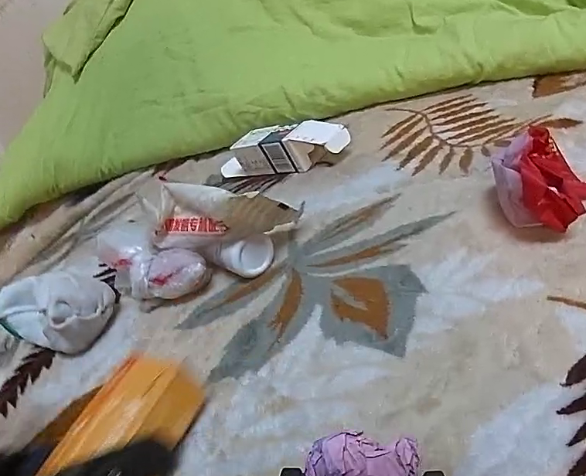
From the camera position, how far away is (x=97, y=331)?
320mm

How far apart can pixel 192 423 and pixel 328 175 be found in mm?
225

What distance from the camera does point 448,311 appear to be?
208 millimetres

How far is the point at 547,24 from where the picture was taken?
39.0cm

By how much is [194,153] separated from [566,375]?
0.49 metres

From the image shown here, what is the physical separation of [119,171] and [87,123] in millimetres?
94

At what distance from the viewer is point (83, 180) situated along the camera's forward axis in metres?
0.62

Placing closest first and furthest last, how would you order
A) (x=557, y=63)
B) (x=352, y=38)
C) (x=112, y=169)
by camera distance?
(x=557, y=63) → (x=352, y=38) → (x=112, y=169)

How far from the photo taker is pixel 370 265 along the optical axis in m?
0.26

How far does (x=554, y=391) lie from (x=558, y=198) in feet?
0.32

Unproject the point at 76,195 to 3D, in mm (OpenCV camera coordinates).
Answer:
(-322, -78, 662)

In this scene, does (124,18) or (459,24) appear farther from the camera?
(124,18)

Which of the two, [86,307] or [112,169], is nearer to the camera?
[86,307]

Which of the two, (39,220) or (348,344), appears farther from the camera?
(39,220)

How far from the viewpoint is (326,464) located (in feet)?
0.36

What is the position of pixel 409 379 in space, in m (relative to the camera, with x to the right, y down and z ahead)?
(0.048, 0.058, 0.184)

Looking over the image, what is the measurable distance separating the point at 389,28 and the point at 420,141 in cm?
19.4

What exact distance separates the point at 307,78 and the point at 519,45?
21.4 centimetres

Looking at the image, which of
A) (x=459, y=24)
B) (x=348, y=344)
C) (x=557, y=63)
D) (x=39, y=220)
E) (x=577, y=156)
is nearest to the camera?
(x=348, y=344)

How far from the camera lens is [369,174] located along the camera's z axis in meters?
0.35

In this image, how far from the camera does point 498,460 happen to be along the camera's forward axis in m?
0.14

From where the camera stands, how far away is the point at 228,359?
0.804 ft

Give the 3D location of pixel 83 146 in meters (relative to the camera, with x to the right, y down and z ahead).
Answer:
(-0.288, -0.140, 0.607)
